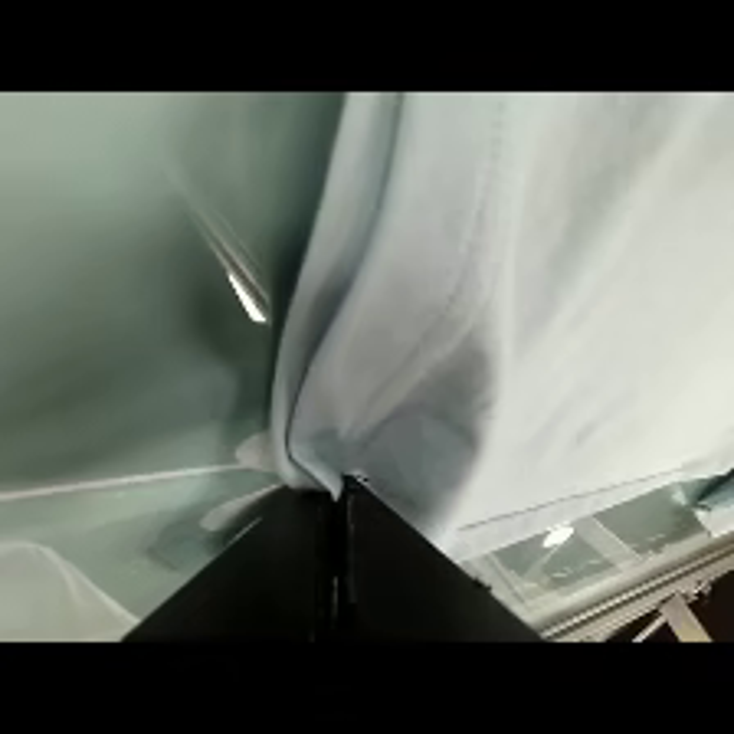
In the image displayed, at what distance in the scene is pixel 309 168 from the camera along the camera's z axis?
10.1 centimetres

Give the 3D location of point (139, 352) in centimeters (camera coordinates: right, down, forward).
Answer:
(-2.8, -0.4, 10.9)

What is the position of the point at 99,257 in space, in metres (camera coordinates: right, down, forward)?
(-0.029, -0.015, 0.095)

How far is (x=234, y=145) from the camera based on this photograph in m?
0.093

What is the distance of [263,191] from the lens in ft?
0.328

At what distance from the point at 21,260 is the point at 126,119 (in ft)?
0.067

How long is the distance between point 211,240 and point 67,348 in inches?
0.92

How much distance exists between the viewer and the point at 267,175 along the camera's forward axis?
98mm

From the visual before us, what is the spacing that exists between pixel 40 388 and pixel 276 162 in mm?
43

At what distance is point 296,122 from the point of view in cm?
9.5

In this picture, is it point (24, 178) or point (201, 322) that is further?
point (201, 322)

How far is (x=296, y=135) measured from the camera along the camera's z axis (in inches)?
3.80

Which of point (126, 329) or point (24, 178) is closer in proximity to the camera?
point (24, 178)

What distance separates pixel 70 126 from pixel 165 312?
0.030 metres

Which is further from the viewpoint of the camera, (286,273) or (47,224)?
(286,273)

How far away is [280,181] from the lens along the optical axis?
0.100 meters

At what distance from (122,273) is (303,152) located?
2.7 cm

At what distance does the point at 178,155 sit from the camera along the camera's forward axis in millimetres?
91

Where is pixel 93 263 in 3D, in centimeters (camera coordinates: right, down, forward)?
(-3.0, -1.4, 9.5)

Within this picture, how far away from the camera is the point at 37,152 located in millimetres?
82
